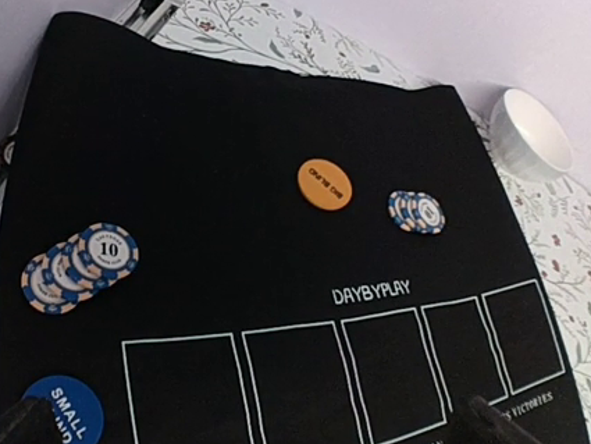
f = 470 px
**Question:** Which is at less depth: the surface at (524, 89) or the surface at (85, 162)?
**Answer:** the surface at (85, 162)

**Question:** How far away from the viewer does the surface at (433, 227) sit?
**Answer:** around 416 mm

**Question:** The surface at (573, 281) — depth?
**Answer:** around 496 mm

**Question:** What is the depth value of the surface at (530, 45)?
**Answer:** around 478 mm

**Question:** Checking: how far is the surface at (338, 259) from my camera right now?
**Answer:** around 363 mm

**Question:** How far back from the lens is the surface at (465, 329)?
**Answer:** around 383 mm

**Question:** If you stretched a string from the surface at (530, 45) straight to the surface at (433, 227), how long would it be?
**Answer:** around 262 mm

